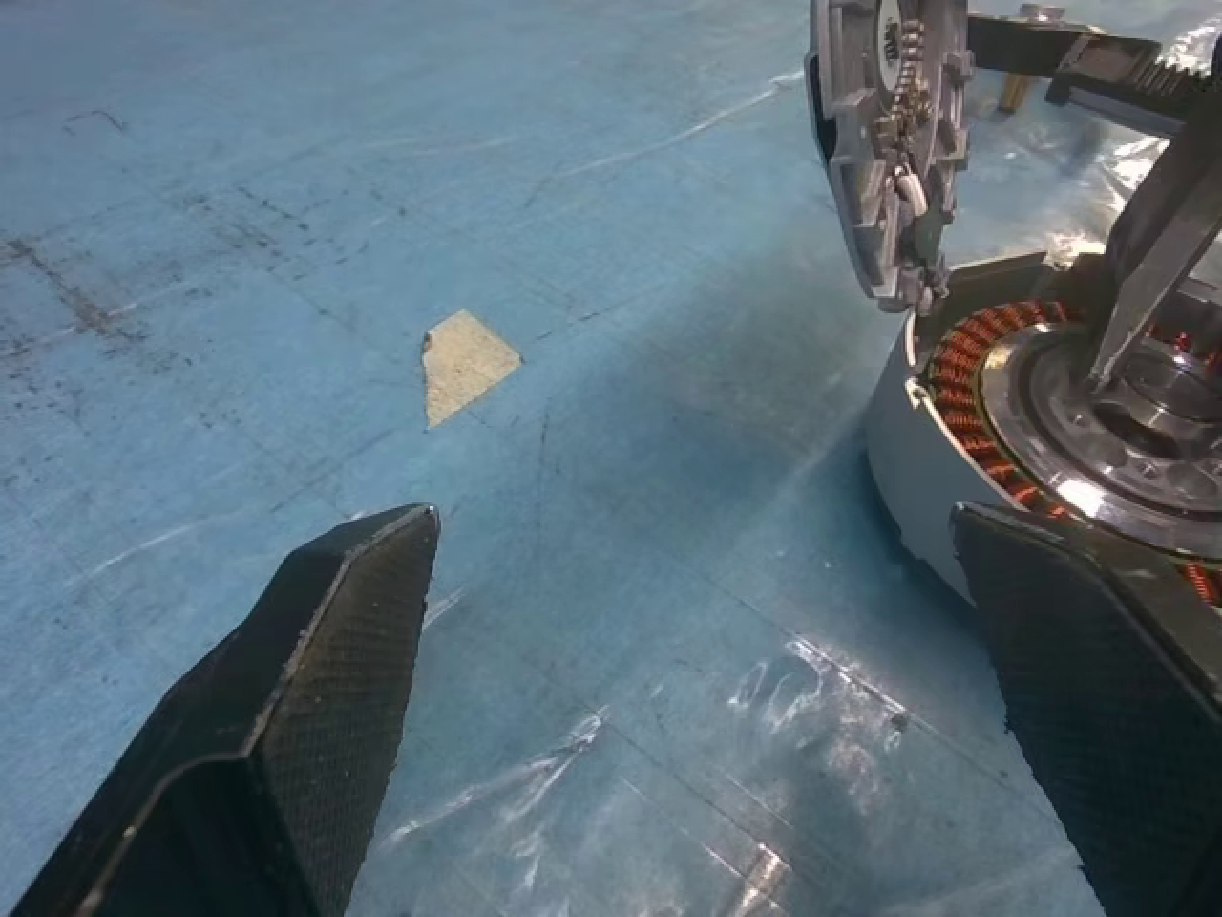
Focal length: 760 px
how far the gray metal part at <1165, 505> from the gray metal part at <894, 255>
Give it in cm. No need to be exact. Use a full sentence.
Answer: The gray metal part at <894, 255> lies at a distance from the gray metal part at <1165, 505> of about 6 centimetres.
